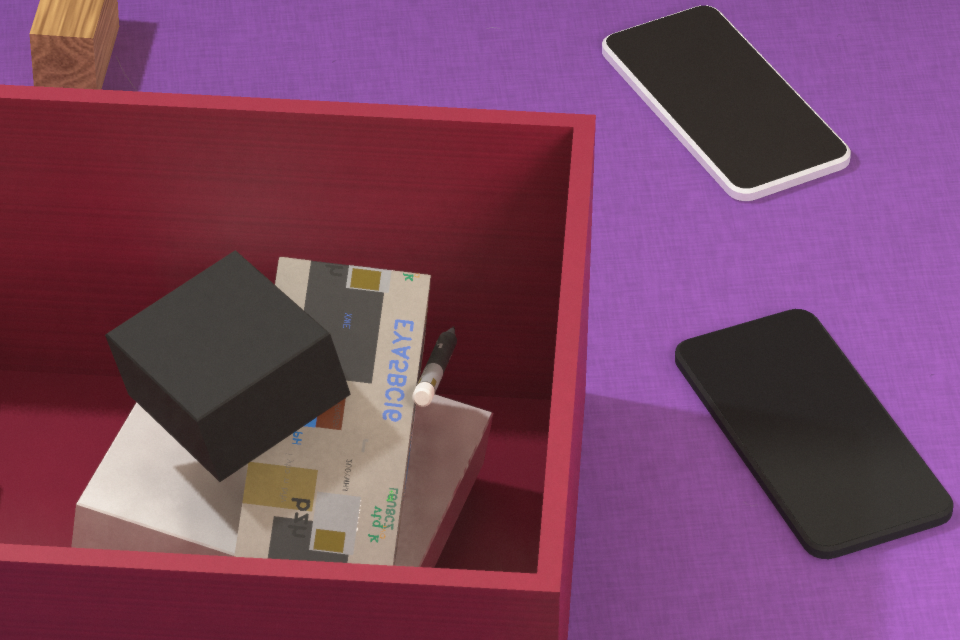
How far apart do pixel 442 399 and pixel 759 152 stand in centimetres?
28.4

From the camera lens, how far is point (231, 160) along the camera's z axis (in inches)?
70.25

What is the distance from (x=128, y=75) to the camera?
2057 millimetres

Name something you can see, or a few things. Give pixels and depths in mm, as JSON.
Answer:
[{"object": "pen", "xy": [435, 368], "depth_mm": 1715}, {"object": "box", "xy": [228, 365], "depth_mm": 1668}]

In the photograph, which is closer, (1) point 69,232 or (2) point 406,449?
(2) point 406,449

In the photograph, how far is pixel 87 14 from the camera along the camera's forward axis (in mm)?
2026

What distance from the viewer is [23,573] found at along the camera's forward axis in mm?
1555

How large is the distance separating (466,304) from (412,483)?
11.5cm

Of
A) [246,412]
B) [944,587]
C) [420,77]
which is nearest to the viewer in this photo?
[246,412]

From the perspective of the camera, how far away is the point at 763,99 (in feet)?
6.672

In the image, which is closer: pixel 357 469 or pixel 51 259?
pixel 357 469

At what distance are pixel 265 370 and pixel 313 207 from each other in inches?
6.20

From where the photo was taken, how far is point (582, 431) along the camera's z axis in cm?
185.2

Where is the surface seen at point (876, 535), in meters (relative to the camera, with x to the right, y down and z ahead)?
(0.181, 0.099, 1.797)

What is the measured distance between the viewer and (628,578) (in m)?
1.785

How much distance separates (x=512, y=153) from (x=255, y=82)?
1.038ft

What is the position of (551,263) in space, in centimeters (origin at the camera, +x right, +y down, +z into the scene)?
(3.3, -2.6, 181.2)

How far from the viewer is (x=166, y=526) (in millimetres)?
1710
